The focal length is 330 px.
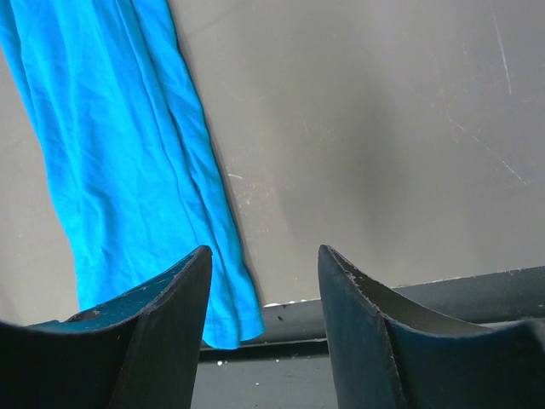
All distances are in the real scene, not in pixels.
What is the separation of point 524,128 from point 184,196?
185mm

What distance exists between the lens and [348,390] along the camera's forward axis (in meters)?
0.094

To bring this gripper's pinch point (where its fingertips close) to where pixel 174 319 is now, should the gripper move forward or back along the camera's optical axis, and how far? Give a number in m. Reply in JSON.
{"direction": "back", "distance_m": 0.060}

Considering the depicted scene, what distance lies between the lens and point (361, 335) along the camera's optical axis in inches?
3.23

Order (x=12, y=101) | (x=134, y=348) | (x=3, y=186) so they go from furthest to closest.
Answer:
1. (x=3, y=186)
2. (x=12, y=101)
3. (x=134, y=348)

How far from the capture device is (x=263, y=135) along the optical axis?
0.199 meters

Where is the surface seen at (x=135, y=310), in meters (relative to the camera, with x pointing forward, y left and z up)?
(0.078, 0.032, -0.024)

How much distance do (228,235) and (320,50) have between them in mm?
121

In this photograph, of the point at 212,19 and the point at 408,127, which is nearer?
the point at 408,127

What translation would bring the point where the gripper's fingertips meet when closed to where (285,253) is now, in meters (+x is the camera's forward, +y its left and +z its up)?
(0.065, -0.012, -0.009)

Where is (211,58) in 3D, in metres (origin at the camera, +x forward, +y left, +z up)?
(0.200, 0.037, 0.090)

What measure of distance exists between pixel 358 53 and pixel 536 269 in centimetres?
14.0

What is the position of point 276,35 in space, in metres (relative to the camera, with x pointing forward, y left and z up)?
(0.182, -0.002, 0.094)

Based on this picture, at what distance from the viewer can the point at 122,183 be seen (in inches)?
9.35

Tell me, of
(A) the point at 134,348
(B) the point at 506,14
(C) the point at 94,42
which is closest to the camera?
(A) the point at 134,348

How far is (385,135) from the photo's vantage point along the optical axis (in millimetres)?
173

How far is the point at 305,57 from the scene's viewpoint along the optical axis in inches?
7.05

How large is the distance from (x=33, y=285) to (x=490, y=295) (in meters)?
0.395

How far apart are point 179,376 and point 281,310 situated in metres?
0.141

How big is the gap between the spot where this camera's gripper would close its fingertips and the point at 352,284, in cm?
5.8

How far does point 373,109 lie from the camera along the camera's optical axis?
0.173 meters

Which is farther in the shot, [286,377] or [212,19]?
[286,377]

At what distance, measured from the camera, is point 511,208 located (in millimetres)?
159

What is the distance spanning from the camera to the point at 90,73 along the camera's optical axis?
225 millimetres

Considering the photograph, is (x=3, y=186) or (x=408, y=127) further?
(x=3, y=186)

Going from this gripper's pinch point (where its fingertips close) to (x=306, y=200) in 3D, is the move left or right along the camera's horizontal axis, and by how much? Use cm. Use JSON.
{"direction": "right", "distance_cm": 2.4}

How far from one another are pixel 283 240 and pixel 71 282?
0.734 feet
